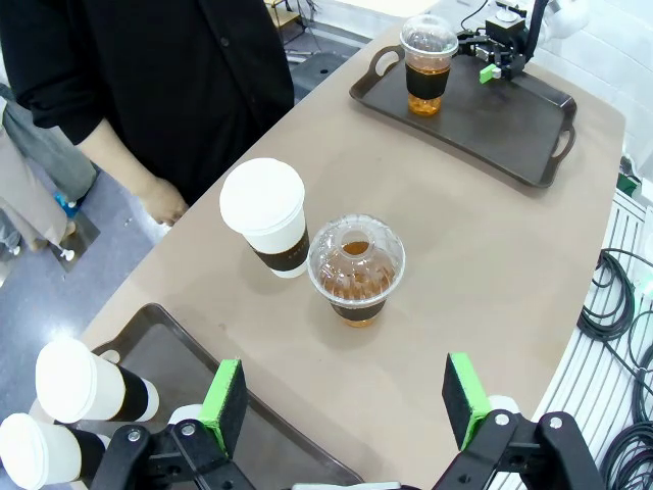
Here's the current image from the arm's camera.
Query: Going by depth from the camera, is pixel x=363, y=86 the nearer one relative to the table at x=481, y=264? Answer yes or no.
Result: No
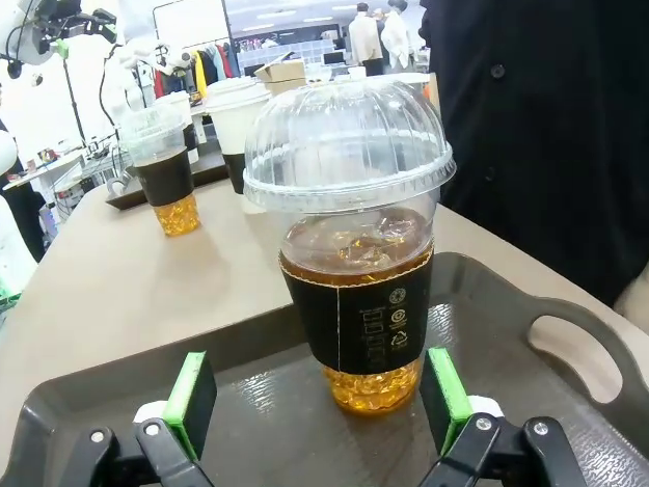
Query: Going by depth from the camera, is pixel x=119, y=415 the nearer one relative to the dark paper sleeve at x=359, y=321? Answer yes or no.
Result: No
